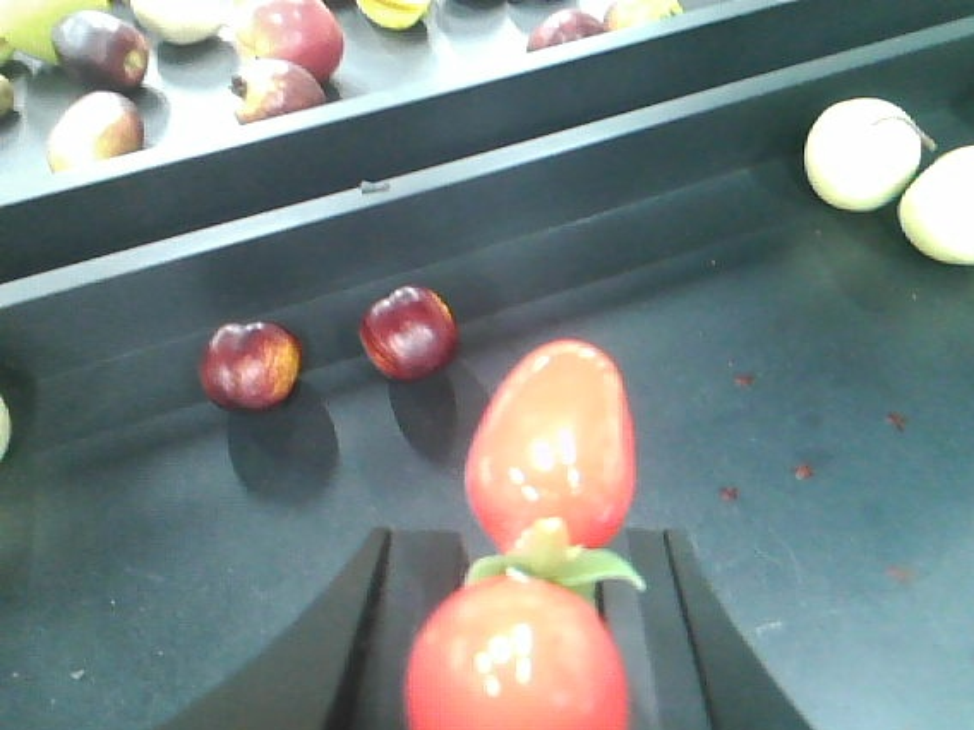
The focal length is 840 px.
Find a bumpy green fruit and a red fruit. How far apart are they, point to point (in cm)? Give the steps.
Bumpy green fruit: pixel (24, 33), depth: about 84.8 cm
Red fruit: pixel (517, 689), depth: about 8.0 cm
Offset across the image: about 62.2 cm
Depth offset = 84.8 - 8.0 = 76.8 cm
Total distance = sqrt(offset across the image^2 + depth offset^2) = sqrt(62.2^2 + 76.8^2) = 98.8 cm
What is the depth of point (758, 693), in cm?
8.6
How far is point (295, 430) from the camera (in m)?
0.564
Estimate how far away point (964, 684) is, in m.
0.422
